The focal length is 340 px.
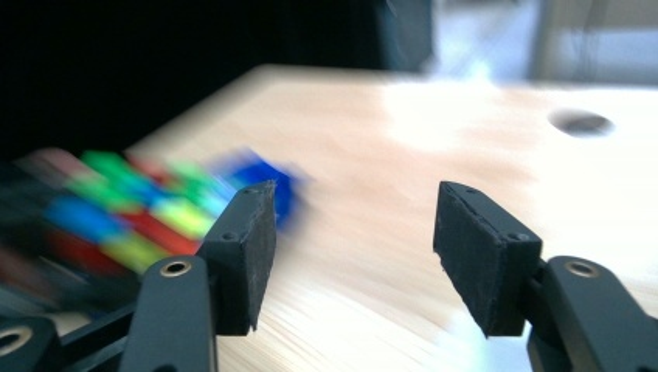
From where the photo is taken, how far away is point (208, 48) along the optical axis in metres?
1.25

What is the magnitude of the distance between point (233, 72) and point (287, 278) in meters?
1.24

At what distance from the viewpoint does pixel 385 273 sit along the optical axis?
270 mm

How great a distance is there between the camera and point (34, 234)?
0.17 meters

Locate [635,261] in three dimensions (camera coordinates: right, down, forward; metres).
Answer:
(0.211, 0.052, 0.230)

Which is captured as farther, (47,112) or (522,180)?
(47,112)

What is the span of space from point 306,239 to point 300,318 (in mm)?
81

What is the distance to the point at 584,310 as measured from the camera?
0.05 m

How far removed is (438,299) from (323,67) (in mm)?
1447

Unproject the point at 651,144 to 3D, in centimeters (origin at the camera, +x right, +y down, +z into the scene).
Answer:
(29.7, -3.8, 30.8)

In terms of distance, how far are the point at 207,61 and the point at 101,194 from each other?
3.978ft

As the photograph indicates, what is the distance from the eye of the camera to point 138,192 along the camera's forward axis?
0.18m

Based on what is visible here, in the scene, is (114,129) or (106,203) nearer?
(106,203)

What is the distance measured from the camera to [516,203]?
29.3 cm

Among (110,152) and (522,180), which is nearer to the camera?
(522,180)

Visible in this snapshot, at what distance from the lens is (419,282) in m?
0.26

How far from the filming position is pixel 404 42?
1.75m

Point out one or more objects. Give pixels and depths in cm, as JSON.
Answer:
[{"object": "blurred cube", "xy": [132, 210], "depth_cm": 16.9}]
